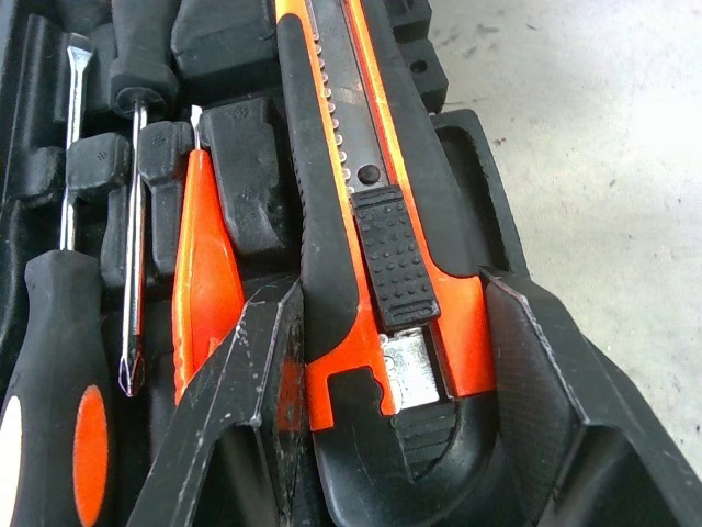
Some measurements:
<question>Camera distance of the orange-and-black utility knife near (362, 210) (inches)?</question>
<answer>3.6</answer>
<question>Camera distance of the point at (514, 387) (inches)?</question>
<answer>2.9</answer>
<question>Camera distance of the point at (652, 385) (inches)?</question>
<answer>4.3</answer>
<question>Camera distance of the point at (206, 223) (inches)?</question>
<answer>4.5</answer>
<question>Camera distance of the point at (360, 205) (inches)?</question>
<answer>3.6</answer>
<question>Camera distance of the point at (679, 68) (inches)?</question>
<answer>5.6</answer>
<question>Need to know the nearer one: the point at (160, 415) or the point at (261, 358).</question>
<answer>point at (261, 358)</answer>
